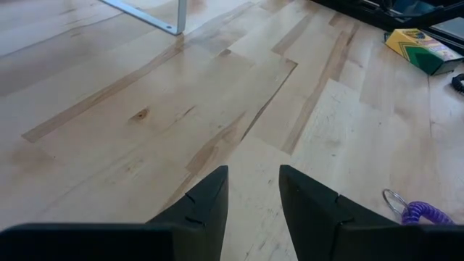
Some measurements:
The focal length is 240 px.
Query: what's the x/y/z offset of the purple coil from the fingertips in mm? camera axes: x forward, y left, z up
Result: [71, -134, -41]
